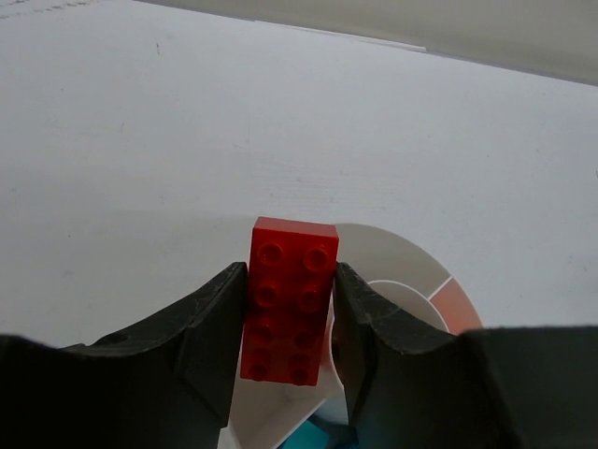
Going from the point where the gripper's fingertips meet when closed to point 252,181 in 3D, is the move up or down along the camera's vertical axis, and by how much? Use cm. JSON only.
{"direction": "up", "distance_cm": 5.7}

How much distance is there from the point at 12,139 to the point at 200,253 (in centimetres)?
16.6

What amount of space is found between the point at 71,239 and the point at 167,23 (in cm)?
25.0

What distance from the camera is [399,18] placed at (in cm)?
47.7

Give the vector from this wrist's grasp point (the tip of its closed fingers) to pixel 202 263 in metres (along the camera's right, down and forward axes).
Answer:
(-0.068, 0.009, 0.123)

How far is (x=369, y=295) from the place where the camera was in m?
0.104

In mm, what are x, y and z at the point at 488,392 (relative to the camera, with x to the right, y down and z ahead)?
(16, 14, 32)

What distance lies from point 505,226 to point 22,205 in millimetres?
429

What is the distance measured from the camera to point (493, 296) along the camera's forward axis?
0.335 m

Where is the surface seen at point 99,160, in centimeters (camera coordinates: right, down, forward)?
(-15.9, -5.5, 28.6)

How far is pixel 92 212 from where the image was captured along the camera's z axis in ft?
0.874

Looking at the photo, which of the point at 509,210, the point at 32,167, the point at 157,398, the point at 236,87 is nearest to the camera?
the point at 157,398

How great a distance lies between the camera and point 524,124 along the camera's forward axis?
1.550 ft

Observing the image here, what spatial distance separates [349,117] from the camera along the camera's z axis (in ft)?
1.265

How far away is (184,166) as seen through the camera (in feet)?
1.000

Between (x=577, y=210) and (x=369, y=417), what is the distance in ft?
1.556

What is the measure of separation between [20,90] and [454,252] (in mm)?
400

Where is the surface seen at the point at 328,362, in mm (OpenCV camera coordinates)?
(11, 55, 150)

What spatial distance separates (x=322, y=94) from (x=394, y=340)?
0.359 metres

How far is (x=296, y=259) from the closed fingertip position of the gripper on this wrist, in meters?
0.018

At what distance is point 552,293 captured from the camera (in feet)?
1.173

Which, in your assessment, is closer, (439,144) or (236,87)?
(236,87)

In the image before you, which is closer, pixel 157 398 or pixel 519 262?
pixel 157 398

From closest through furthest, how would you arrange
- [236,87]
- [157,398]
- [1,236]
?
1. [157,398]
2. [1,236]
3. [236,87]

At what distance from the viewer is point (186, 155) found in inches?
12.19

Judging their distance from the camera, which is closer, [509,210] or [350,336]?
[350,336]

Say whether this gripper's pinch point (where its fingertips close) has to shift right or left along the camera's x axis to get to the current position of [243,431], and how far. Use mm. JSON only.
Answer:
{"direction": "left", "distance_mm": 19}
